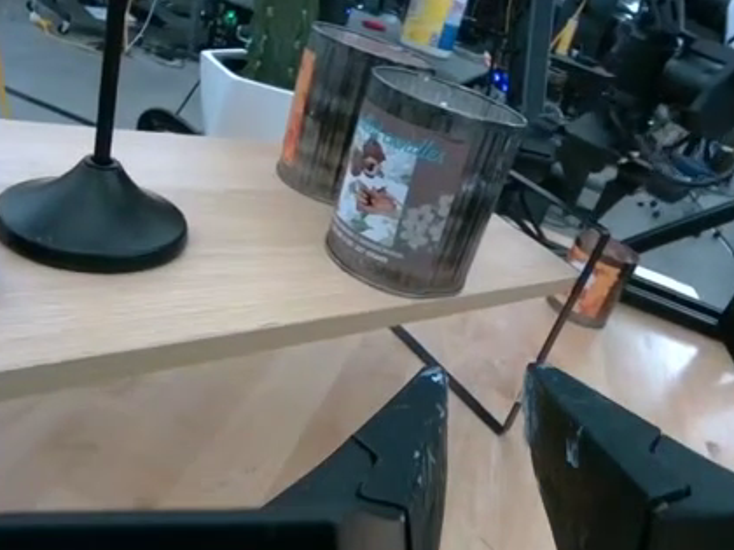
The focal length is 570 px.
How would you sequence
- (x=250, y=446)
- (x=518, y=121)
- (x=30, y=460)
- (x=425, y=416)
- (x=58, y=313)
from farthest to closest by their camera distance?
(x=250, y=446)
(x=30, y=460)
(x=518, y=121)
(x=58, y=313)
(x=425, y=416)

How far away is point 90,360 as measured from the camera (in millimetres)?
185

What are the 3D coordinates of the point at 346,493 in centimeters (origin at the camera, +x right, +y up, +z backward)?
(-0.2, -2.4, -6.1)

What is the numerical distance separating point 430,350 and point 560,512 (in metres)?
0.428

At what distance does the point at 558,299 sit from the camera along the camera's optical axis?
652 mm

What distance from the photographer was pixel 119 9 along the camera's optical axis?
20.9 centimetres

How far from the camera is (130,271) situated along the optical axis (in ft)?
0.749

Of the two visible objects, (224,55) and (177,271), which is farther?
(224,55)

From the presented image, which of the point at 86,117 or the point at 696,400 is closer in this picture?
the point at 696,400

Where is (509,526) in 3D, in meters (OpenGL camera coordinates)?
(0.093, -0.164, -0.357)

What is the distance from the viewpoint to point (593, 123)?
20.99 inches

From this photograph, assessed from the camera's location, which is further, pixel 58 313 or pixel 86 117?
pixel 86 117

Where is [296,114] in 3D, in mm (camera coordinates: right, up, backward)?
(-40, 93, -336)

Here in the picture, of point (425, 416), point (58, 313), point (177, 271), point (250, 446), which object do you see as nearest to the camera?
point (425, 416)

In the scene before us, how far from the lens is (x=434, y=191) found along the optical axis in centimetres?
24.7

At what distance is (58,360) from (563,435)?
0.158 m

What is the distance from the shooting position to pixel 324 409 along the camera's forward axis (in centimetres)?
40.8

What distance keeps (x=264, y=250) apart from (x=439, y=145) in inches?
3.77

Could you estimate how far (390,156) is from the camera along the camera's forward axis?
0.247 metres

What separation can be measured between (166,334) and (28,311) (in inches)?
1.66

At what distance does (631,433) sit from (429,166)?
0.604 feet

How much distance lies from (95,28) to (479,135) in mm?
4776

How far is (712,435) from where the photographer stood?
1.683 ft
